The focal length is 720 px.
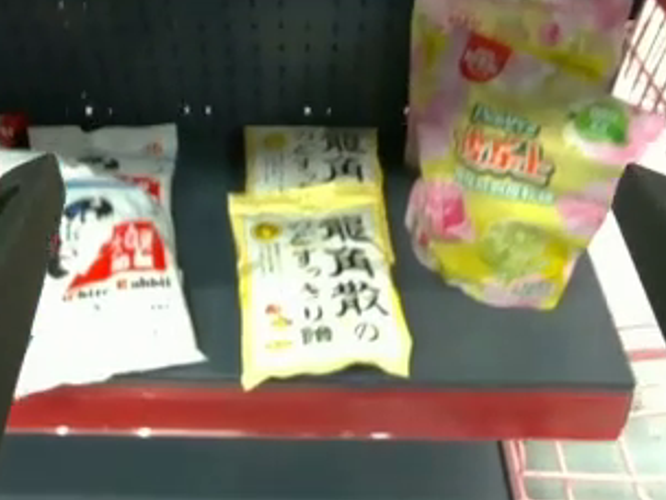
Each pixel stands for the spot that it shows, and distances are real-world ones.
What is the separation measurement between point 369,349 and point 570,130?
0.586 ft

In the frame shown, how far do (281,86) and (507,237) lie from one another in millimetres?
218

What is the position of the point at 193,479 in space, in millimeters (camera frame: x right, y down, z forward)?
(-139, 229, 728)

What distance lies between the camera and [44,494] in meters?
0.712

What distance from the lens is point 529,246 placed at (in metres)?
0.478

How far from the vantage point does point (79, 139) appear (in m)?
0.557

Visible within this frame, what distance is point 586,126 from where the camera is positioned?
42.8 cm

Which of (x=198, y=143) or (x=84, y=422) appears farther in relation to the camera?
(x=198, y=143)

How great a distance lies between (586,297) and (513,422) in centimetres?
11.0

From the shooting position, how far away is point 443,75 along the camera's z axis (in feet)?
1.528

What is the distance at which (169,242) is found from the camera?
0.497 metres

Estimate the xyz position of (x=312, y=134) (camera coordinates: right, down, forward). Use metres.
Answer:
(-0.017, -0.092, 0.585)

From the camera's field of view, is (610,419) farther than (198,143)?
No

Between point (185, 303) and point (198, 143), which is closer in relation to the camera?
point (185, 303)

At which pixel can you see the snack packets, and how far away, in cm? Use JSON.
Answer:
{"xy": [318, 275], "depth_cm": 49.2}

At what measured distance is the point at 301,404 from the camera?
45.4 cm

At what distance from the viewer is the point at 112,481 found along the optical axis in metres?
0.722

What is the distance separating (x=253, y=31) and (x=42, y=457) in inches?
18.99
